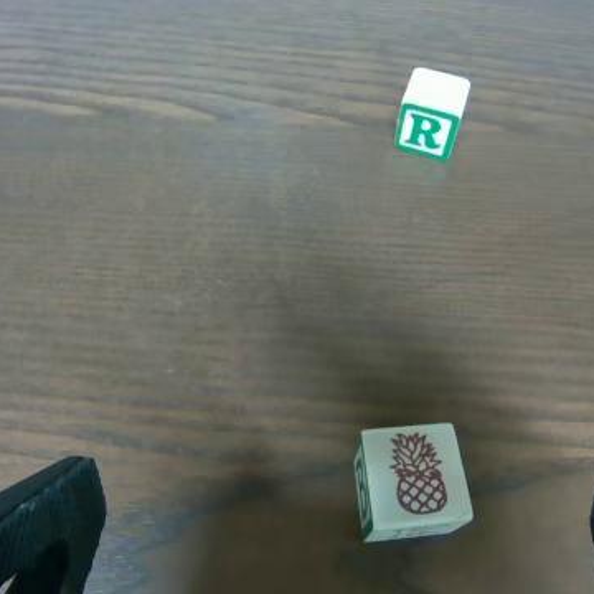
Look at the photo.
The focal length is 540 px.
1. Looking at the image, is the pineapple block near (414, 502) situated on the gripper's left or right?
right
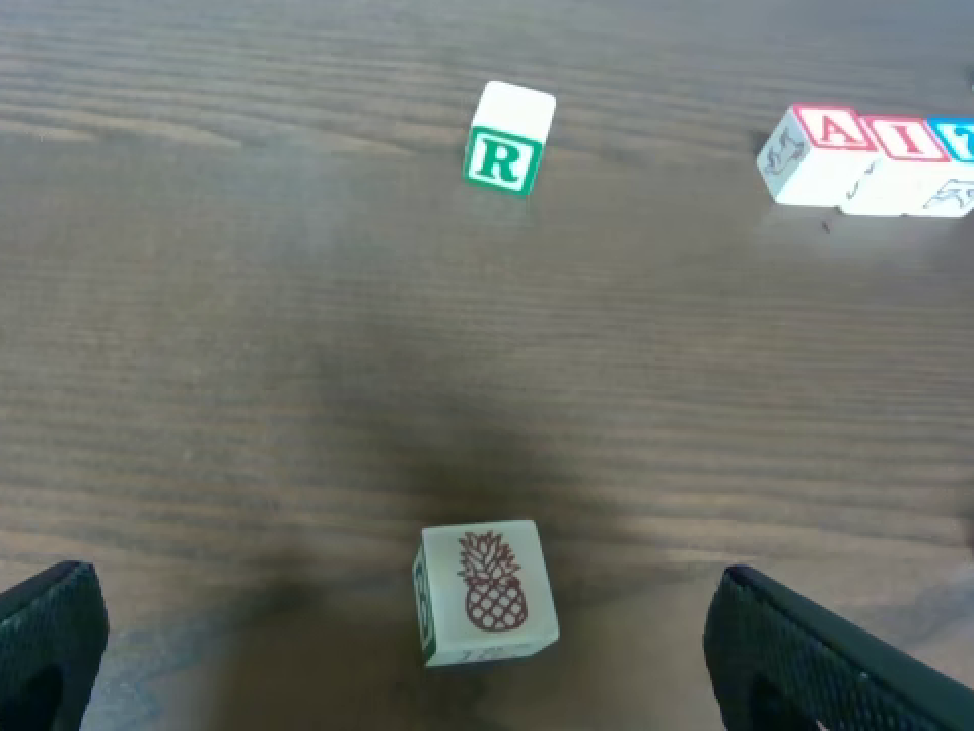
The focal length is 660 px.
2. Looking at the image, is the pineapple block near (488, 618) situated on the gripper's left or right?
right
